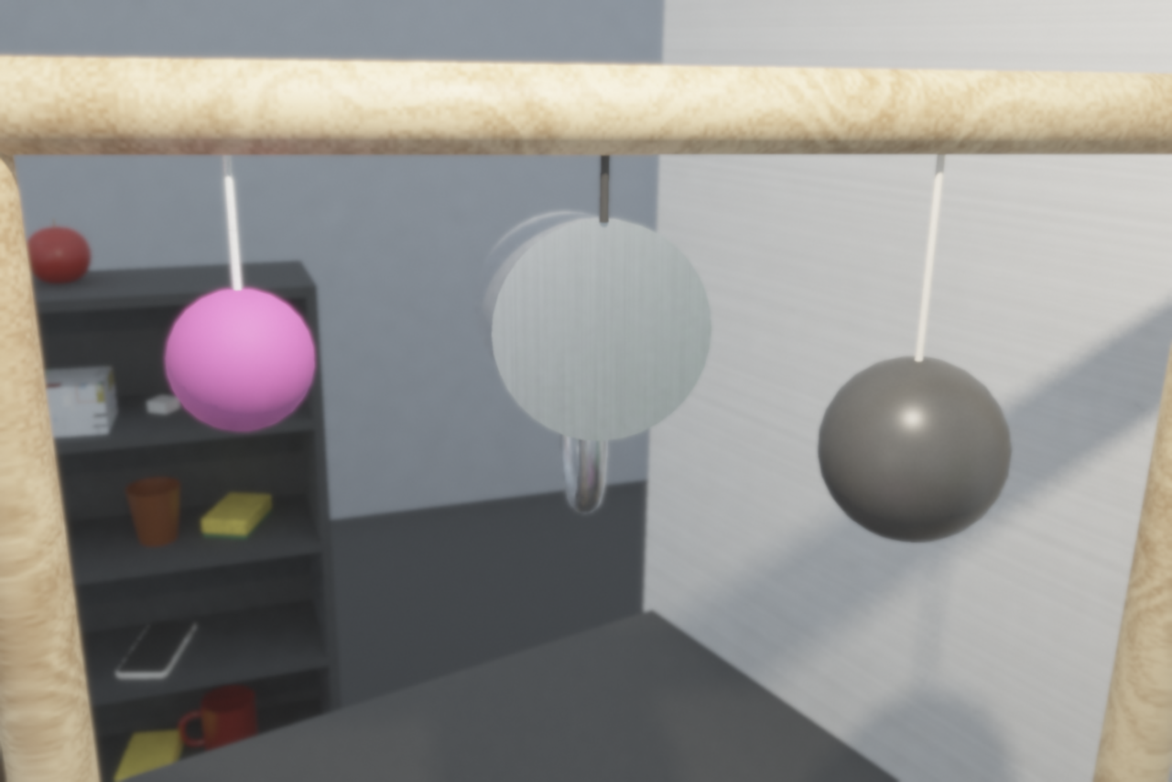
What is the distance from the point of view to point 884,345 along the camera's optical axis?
0.648 metres

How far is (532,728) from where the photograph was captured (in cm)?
73.8

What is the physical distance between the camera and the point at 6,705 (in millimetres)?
335

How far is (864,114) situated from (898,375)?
0.288ft

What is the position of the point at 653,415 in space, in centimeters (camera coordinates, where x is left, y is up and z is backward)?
(-2.2, -0.8, -35.1)

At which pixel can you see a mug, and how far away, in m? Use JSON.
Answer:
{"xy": [592, 333], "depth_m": 0.342}

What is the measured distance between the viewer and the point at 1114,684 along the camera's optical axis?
43.0cm

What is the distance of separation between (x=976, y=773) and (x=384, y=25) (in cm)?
252.2

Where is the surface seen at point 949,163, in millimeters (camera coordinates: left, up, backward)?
(-197, 123, -589)

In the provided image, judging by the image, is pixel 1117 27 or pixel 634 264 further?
pixel 1117 27

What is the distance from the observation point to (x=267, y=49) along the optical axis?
268.0 centimetres

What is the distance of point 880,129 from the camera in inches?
13.02

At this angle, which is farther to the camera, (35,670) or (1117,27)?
(1117,27)

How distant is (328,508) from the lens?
157.7 centimetres

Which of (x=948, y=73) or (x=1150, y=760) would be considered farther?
(x=1150, y=760)

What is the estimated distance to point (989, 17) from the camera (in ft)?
1.824

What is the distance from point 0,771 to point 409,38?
6.291 ft

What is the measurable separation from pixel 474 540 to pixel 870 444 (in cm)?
266.6
